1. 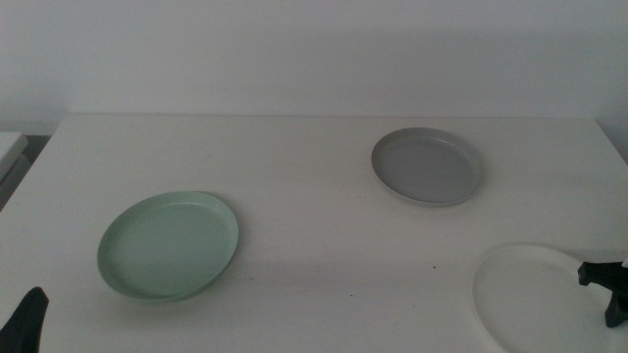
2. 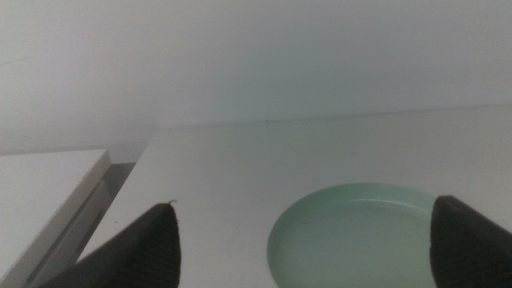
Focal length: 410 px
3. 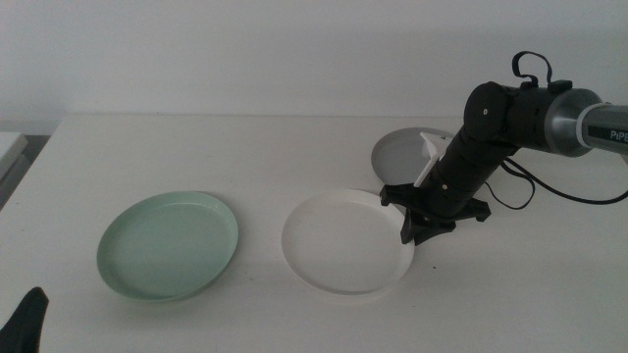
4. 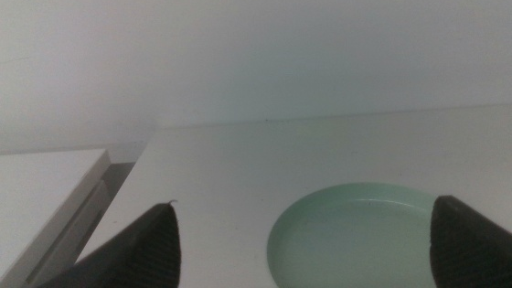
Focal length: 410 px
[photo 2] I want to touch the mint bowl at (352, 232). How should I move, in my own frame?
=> right by 55mm / down by 171mm / forward by 239mm
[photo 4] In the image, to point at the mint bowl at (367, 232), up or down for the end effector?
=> down
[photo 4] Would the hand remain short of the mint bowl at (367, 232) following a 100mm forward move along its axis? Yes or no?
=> yes
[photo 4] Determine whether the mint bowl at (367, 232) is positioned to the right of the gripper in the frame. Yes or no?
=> yes
